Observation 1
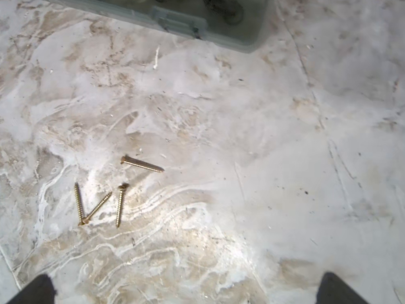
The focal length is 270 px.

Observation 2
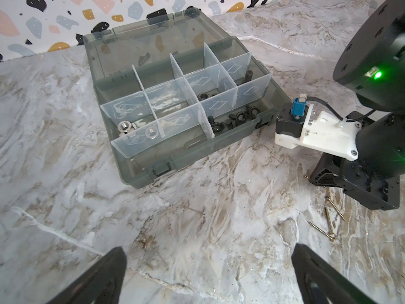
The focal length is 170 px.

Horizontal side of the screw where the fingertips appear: left
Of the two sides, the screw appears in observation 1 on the left.
